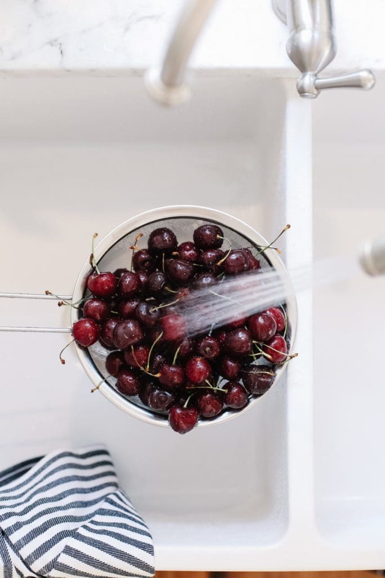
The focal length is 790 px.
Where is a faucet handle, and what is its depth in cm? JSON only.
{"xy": [334, 82], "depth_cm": 66.3}
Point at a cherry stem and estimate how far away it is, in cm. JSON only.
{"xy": [93, 255], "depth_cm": 73.0}
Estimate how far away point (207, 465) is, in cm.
86.0
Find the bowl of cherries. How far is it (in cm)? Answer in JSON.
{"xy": [162, 311], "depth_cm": 70.8}
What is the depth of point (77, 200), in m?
0.873
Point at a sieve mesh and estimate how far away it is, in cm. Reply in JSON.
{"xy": [123, 259], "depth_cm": 77.0}
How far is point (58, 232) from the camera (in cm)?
86.8
